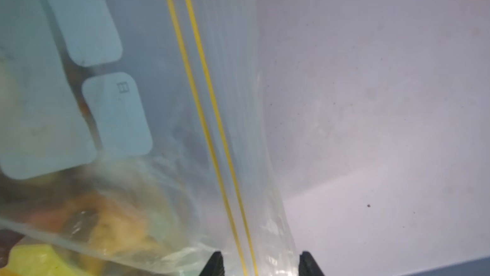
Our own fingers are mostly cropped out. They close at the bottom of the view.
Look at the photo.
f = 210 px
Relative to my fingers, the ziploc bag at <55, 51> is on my left.
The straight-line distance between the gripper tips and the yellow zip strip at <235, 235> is 0.029 m.
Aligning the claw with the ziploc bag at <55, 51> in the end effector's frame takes 0.079 m left and 0.081 m up.
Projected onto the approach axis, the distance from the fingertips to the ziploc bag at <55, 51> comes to 0.027 m.
